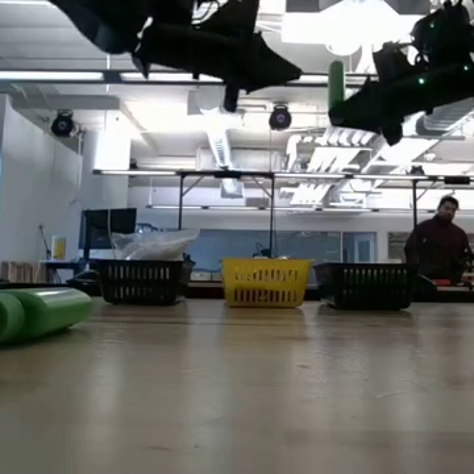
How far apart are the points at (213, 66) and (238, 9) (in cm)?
8.7
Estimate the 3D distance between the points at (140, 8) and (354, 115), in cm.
32.2
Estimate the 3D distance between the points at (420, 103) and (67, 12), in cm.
48.2
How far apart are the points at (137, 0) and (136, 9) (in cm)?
1.2
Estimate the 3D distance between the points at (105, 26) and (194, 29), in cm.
10.9
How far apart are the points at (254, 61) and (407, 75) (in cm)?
23.4
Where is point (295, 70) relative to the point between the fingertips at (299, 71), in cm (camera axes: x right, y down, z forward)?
-0.6, 0.1, -0.8
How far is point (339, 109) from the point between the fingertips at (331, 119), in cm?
2.3
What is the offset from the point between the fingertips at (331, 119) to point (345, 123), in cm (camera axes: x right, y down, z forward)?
2.3, 0.6, 0.1
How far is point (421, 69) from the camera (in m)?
0.613
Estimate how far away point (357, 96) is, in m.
0.634
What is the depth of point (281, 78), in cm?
59.2
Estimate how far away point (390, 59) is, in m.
0.558
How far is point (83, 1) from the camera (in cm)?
49.9
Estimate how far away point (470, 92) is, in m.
0.600
